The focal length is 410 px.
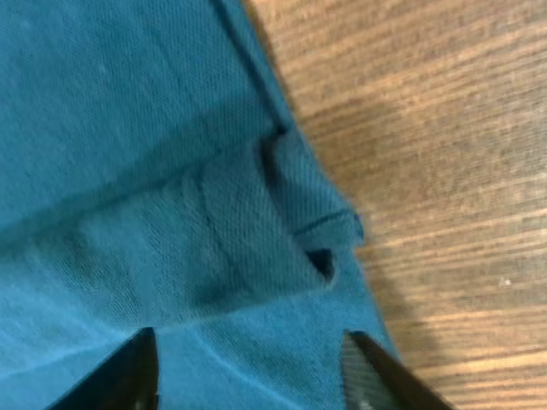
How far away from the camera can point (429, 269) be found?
120 mm

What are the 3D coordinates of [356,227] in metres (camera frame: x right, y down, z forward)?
(0.023, 0.006, 0.114)

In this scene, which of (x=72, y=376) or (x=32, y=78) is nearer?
(x=32, y=78)

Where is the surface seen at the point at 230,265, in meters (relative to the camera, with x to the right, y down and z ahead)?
(-0.012, 0.017, 0.115)

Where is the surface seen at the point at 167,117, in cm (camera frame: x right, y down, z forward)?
(-3.1, -2.6, 11.9)

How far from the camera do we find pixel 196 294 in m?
0.124

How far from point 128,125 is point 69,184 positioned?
0.034 metres

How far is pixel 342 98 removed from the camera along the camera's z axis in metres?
0.106

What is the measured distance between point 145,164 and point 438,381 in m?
0.118

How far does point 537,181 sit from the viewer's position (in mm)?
104

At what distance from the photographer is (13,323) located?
16.1 cm

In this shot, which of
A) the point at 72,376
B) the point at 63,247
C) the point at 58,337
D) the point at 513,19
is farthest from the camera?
the point at 72,376

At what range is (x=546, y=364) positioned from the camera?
0.124 m

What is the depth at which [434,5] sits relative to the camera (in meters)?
0.093

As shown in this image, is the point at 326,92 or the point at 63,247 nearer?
the point at 326,92

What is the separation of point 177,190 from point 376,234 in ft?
0.191

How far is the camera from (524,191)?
0.105 metres

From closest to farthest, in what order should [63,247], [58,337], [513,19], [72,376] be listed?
[513,19], [63,247], [58,337], [72,376]

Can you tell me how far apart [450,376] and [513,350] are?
0.021 m

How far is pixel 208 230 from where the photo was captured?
113mm

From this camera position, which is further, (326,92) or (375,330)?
(375,330)

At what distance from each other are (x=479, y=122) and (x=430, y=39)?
0.078ft

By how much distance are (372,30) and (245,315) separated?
0.310 feet
